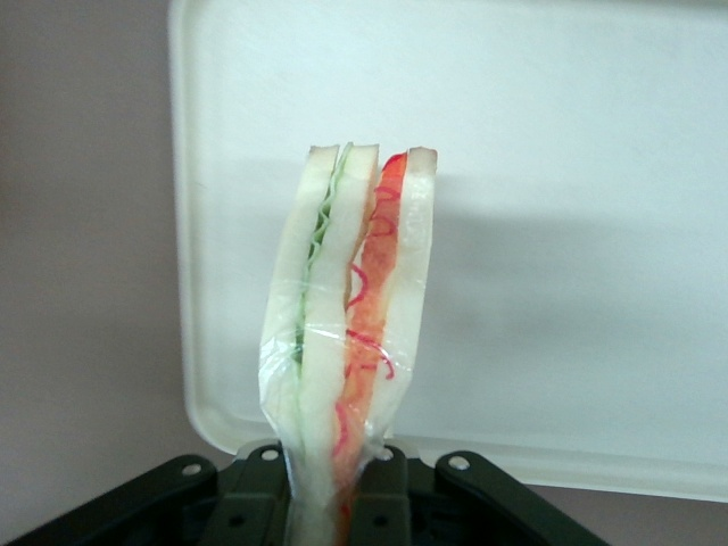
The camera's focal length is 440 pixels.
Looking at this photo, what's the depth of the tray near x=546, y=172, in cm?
It's 22.2 cm away.
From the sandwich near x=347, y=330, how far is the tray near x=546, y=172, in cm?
About 15.4 cm.
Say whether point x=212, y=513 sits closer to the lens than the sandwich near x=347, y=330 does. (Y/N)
Y
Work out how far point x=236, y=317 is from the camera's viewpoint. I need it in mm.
Depth: 256 mm.
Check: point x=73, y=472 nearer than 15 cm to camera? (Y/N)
N
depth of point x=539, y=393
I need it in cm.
It's 26.2 cm away.
